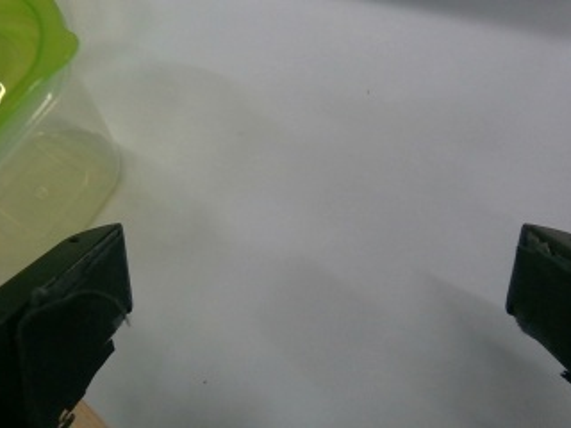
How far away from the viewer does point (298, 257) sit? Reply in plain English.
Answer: Somewhere near 134 mm.
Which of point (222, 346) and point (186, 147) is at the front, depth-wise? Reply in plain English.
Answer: point (222, 346)
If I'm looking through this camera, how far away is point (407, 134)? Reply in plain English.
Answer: Approximately 148 mm.
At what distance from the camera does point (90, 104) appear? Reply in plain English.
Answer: Approximately 191 mm.
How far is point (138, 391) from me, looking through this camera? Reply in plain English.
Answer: Around 123 mm.
